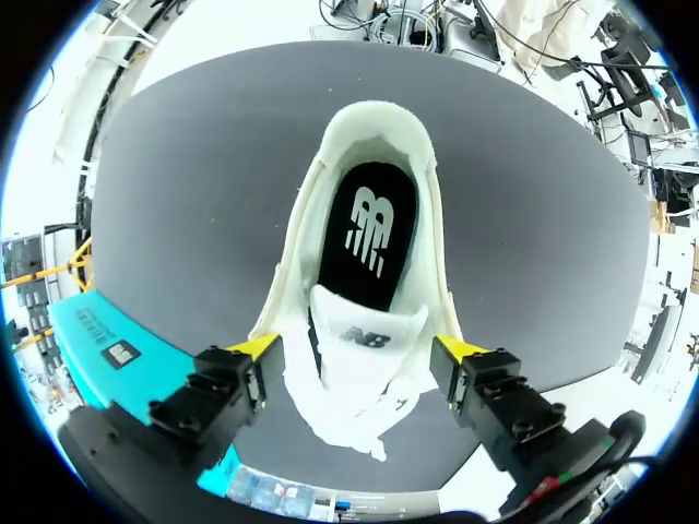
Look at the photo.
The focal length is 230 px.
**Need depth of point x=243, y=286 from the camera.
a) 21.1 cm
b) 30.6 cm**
a

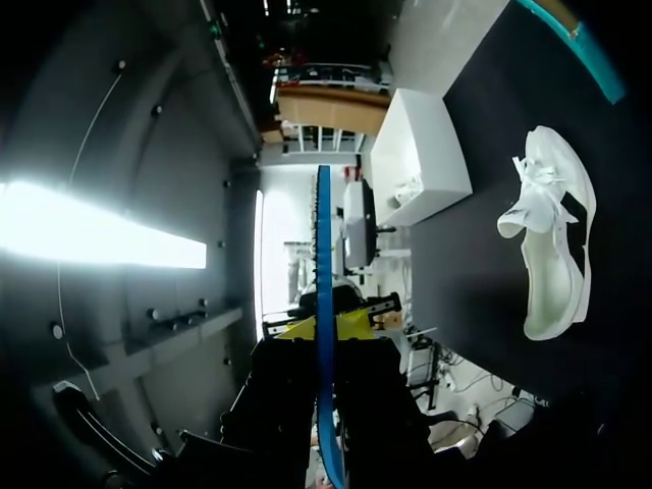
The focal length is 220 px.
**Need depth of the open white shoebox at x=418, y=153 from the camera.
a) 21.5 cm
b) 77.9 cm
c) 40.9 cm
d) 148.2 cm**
c

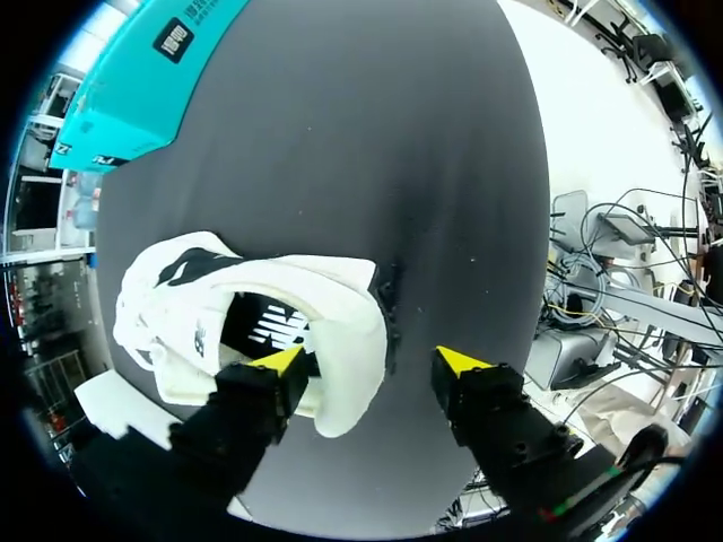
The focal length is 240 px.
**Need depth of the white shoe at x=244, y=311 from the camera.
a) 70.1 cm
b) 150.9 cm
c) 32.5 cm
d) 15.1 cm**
d

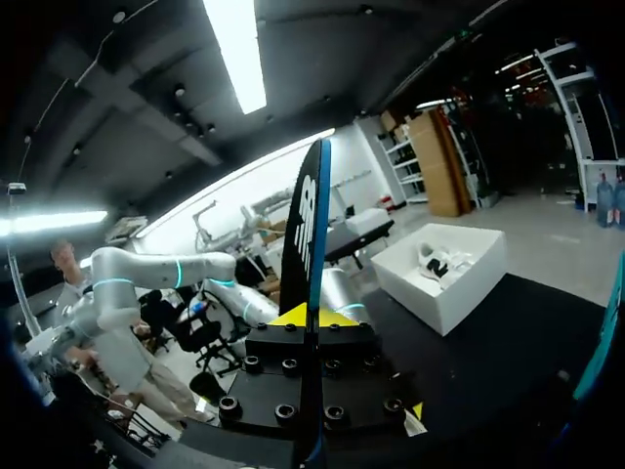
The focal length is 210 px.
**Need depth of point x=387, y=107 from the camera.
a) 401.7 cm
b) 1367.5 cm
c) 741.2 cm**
a

